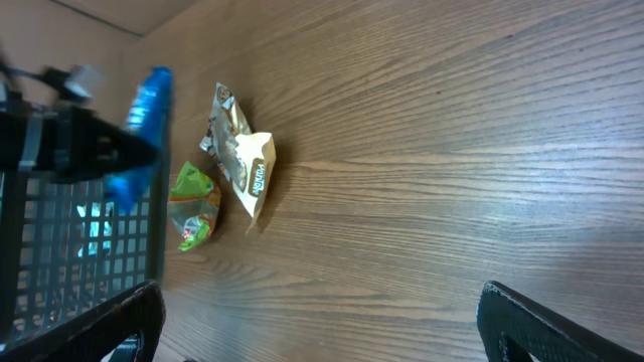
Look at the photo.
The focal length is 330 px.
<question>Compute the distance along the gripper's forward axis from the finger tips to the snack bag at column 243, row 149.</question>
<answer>That'd be 38.6 cm.</answer>
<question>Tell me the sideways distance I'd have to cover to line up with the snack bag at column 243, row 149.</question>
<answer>Probably 11.5 cm left.</answer>
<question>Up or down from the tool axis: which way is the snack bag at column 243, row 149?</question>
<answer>The gripper should go down.</answer>
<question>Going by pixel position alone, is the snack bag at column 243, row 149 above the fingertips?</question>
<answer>Yes.</answer>
